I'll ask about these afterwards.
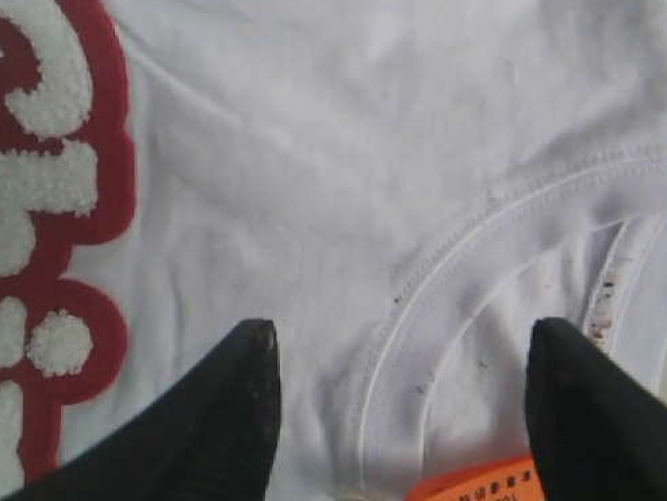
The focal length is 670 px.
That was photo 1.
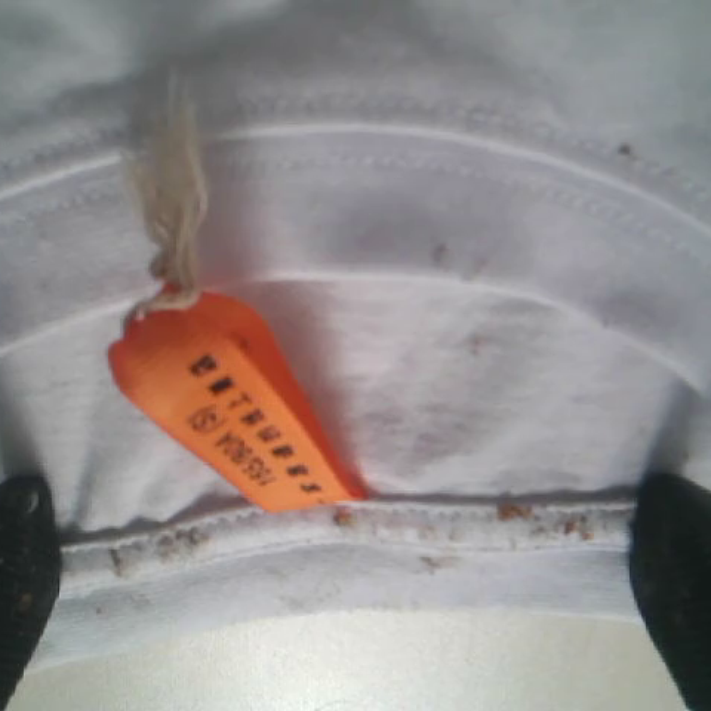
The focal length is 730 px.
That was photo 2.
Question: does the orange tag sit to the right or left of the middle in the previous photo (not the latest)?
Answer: right

